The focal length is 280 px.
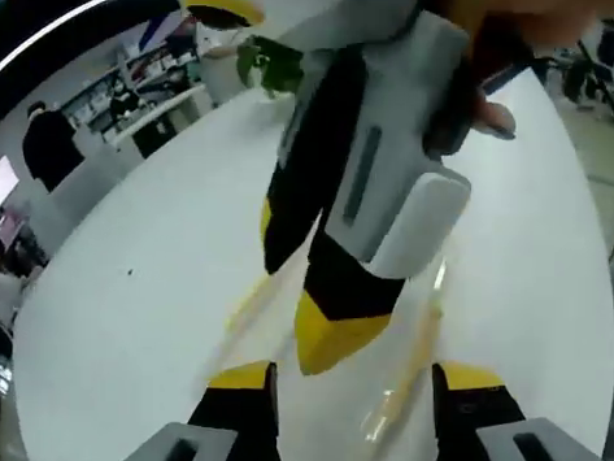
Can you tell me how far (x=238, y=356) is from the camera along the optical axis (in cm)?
23.2

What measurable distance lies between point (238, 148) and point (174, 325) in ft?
1.428

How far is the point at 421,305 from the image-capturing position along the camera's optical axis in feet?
0.687

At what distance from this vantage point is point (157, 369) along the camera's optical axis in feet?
0.808

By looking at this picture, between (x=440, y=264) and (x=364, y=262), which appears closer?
(x=364, y=262)

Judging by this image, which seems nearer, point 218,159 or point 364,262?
point 364,262

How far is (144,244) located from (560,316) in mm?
592

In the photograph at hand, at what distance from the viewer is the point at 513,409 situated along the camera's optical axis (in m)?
0.052

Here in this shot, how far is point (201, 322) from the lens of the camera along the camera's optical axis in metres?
0.275

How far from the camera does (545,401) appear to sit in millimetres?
110

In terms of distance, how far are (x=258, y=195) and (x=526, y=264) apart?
364mm

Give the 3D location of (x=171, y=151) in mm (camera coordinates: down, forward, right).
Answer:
(-268, 845, -475)

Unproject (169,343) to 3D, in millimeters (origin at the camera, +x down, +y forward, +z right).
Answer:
(124, 268, -162)

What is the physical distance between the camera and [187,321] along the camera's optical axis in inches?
11.14

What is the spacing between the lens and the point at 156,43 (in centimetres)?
313.8

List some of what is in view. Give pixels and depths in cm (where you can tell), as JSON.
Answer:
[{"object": "white table", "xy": [127, 314], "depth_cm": 32.8}, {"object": "clear plastic container", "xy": [349, 436]}, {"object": "plant", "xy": [271, 57], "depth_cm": 49.5}, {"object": "yellow latch", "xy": [408, 362], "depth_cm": 17.9}]

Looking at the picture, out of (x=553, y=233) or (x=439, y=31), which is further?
(x=553, y=233)

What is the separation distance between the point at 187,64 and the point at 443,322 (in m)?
4.712
